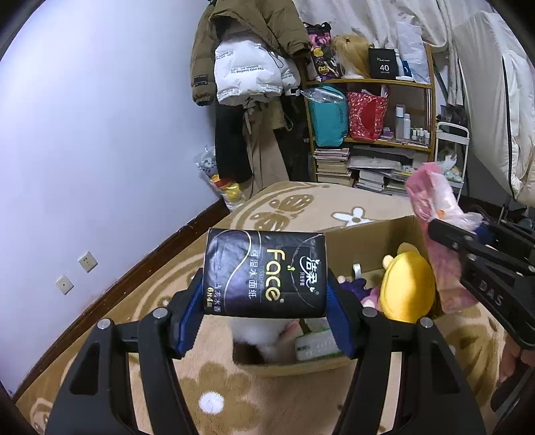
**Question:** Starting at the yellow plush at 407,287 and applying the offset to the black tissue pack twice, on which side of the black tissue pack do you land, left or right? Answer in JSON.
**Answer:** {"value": "left"}

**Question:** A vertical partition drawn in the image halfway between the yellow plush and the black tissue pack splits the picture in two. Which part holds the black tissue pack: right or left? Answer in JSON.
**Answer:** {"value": "left"}

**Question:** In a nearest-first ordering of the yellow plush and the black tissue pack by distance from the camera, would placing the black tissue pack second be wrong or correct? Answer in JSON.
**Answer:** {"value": "wrong"}

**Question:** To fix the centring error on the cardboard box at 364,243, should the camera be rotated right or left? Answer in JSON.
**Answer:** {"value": "right"}

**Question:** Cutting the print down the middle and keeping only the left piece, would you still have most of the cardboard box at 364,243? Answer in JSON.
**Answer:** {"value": "no"}

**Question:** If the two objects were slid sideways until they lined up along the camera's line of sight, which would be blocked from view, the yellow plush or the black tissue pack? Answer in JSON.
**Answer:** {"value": "the yellow plush"}

